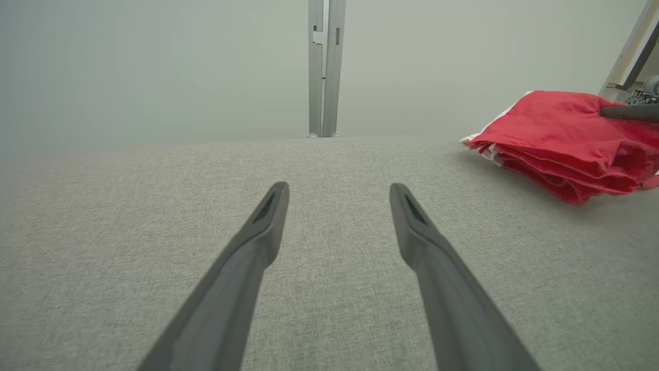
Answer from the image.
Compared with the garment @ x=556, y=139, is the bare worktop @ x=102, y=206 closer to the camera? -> yes
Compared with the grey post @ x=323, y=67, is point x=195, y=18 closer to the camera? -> yes
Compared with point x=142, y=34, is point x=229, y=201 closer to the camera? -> yes
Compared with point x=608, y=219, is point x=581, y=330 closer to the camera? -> yes
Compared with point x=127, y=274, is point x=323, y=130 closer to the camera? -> no
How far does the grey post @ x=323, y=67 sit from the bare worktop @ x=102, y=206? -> Around 53 cm, point to point.
